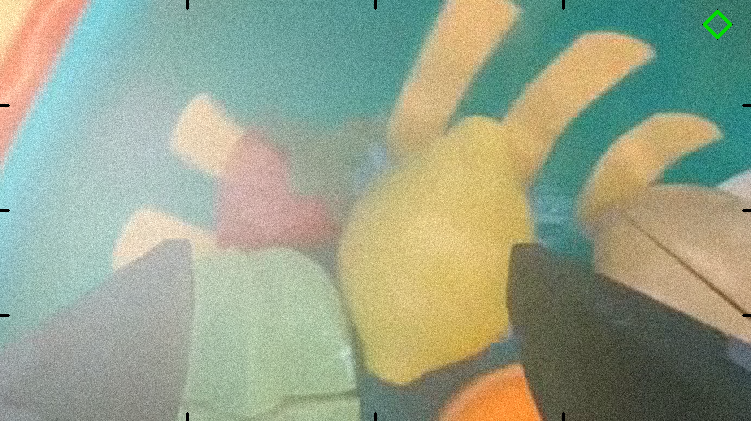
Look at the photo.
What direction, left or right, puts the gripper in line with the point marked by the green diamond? right
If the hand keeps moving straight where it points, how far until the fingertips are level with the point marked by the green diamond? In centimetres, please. About 2.6 centimeters.
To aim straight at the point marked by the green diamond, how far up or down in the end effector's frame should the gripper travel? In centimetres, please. A correction of 3.7 centimeters up.
